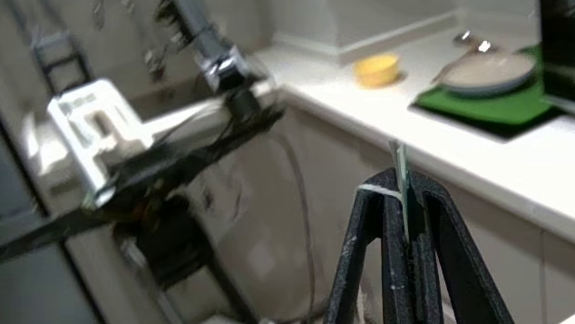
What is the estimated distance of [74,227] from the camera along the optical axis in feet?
4.023

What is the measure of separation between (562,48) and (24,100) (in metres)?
1.221

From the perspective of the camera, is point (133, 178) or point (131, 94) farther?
point (131, 94)

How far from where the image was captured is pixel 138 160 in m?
1.231

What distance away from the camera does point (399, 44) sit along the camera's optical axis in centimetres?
162.6

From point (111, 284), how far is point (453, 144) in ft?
3.570

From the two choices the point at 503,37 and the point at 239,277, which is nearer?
the point at 503,37

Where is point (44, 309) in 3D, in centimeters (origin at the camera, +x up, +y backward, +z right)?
(-39.4, -161.9, -64.1)

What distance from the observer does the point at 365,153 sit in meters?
1.311

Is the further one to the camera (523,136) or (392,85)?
(392,85)

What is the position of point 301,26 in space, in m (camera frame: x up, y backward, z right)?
(0.381, -1.745, 0.045)

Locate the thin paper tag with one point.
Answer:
(400, 165)

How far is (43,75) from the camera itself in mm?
1288

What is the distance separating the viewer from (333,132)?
1426mm

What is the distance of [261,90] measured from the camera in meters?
1.624

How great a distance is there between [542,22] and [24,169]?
1.166 m

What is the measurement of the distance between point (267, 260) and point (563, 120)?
103.8 centimetres

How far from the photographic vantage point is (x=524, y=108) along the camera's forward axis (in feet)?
3.353
